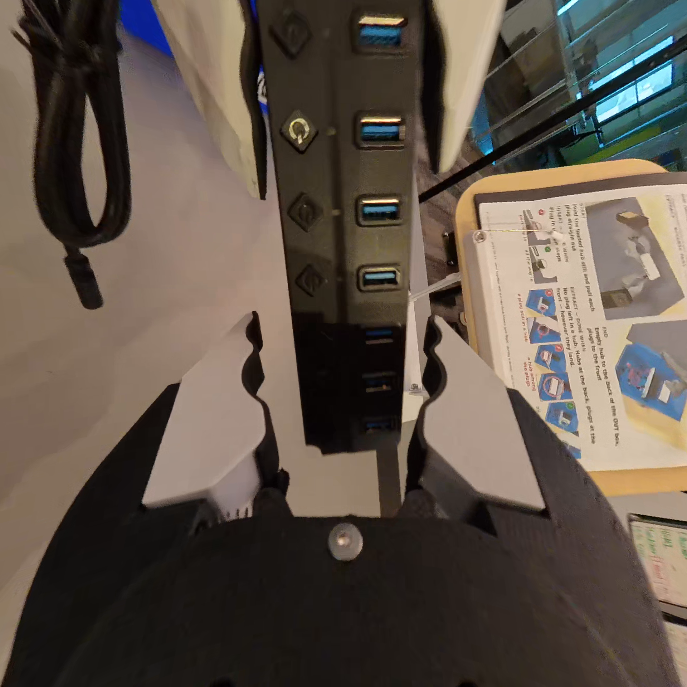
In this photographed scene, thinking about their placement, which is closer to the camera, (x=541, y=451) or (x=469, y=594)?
(x=469, y=594)

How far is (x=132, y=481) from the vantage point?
2.45 inches

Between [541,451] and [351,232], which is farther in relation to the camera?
[351,232]

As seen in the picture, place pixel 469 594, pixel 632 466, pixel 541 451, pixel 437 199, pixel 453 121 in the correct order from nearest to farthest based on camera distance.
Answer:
pixel 469 594 → pixel 541 451 → pixel 453 121 → pixel 632 466 → pixel 437 199

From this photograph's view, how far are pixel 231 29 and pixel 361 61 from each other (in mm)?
36

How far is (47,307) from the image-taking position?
0.662 ft

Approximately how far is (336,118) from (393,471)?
0.42m

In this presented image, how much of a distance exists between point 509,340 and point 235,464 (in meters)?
0.30

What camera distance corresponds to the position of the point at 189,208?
0.909ft

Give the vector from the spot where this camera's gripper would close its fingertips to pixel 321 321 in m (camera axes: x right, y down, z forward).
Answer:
(-0.009, 0.007, -0.045)

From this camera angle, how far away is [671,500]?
4.266ft

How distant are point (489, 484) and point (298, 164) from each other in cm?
10.0

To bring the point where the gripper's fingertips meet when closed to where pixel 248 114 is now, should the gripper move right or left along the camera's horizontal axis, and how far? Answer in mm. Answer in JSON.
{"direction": "left", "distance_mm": 29}

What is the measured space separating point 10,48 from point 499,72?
18.192ft

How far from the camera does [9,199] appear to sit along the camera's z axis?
0.646ft

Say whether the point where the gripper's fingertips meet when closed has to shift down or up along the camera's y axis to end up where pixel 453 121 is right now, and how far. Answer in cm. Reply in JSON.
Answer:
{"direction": "up", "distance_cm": 5.9}

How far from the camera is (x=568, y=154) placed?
4.54m

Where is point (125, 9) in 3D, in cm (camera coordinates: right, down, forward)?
(-18.5, -28.3, 24.4)

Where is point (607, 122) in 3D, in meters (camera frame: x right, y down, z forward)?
(3.653, -3.068, 3.995)

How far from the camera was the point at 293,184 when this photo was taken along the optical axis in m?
0.09

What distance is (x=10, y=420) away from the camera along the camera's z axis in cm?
18.3

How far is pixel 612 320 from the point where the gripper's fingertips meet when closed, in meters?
0.30

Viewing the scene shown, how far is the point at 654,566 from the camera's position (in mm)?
918

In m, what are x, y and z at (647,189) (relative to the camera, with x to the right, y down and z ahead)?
(0.317, -0.161, 0.301)

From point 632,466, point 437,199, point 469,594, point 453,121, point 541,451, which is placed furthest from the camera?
point 437,199

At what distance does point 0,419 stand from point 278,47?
0.842ft

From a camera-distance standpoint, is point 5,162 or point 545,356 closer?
point 5,162
